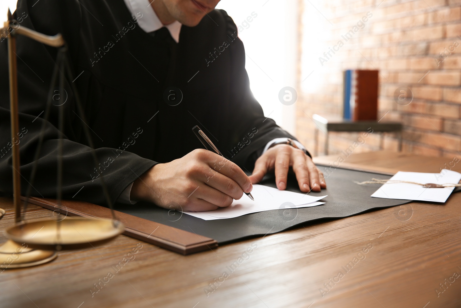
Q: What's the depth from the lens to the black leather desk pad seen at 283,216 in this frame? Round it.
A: Estimated at 0.82 meters.
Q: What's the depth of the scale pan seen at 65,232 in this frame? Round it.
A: Estimated at 0.67 meters.
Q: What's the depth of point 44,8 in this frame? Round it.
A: Estimated at 1.03 meters.
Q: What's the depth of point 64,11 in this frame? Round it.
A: Estimated at 1.07 meters.
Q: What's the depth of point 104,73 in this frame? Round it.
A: Estimated at 1.13 meters.
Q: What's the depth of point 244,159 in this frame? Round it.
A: Estimated at 1.22 meters.
